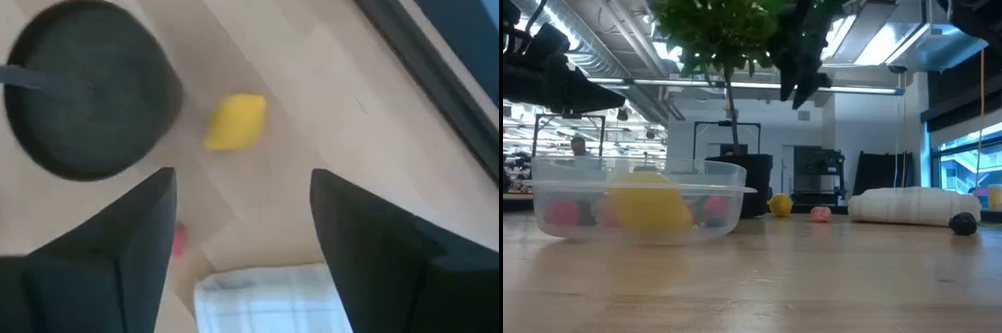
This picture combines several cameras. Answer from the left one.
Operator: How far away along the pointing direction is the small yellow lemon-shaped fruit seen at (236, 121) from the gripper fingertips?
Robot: Something like 18.6 centimeters.
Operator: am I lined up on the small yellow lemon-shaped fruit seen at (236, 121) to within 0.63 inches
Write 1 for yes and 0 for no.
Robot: 0
